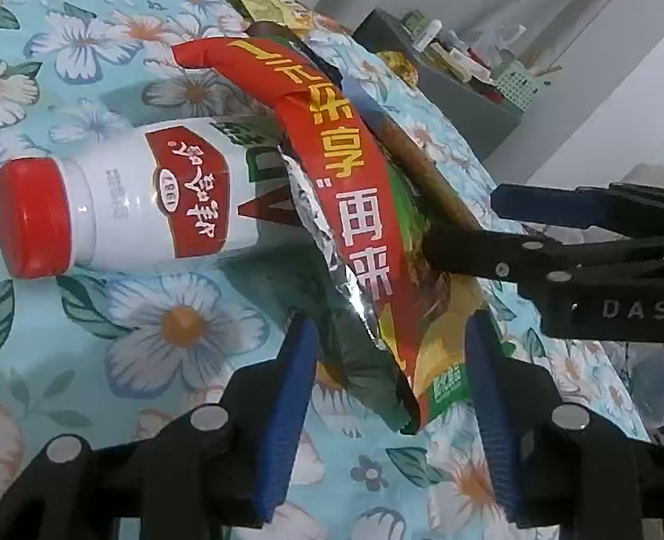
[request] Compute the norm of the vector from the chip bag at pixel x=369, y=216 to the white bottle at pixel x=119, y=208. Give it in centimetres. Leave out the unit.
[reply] 9.1
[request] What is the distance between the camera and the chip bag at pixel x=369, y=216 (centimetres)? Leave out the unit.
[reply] 18.5
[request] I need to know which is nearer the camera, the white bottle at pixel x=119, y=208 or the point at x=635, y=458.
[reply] point at x=635, y=458
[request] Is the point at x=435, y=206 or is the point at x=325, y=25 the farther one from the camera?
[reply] point at x=325, y=25
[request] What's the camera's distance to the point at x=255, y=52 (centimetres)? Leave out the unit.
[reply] 18.5
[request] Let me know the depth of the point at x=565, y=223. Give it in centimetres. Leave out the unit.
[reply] 22.9
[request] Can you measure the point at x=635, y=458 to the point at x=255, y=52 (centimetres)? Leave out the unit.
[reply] 18.6
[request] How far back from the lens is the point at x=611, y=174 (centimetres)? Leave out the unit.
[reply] 184.4
